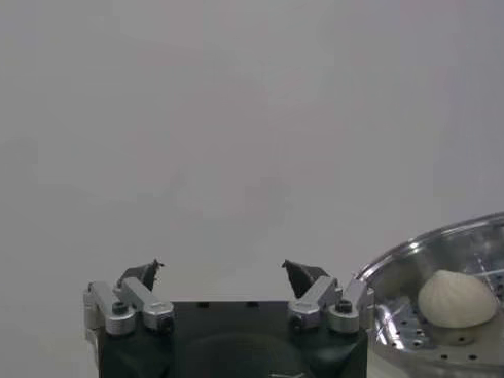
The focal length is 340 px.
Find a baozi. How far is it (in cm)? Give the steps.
Position in the image: (456, 297)
Endpoints: (454, 328), (462, 273)
Span in pixels = √((462 - 454)² + (328 - 273)²) = 56 px
Real span ≈ 6.4 cm
Depth = focal length × real span / span in pixels = 340 × 6.4 / 56 = 38.9 cm
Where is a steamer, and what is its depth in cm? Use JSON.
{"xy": [450, 235], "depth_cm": 44.4}
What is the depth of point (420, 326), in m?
0.408
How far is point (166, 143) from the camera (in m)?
0.555
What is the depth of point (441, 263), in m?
0.444
